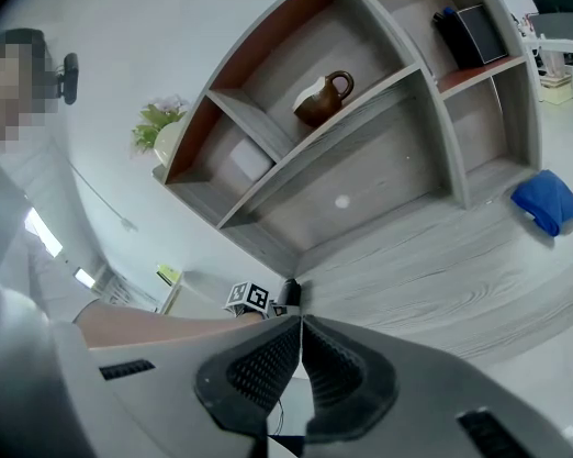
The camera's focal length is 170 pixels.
Let me know the depth of point (261, 175).
Answer: ~39.1 centimeters.
Let me know the depth of point (231, 213).
Answer: ~45.8 centimeters.
Let me know the depth of point (204, 264).
Answer: ~112.9 centimeters.
Let me know the depth of point (202, 265).
Answer: ~115.3 centimeters.
Let me know the depth of point (401, 316).
Answer: ~26.0 centimeters.
Let me know the depth of point (404, 108).
Answer: ~28.2 centimeters.
Is point (368, 224) more than 37 centimeters from where the picture was taken? Reply YES or NO.
Answer: YES.
